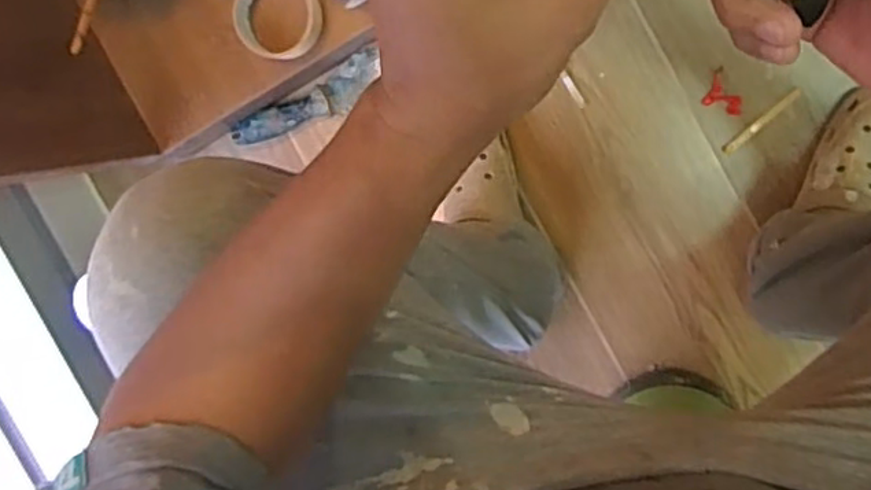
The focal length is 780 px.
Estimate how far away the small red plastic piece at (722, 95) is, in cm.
81.3
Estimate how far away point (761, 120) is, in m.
0.803
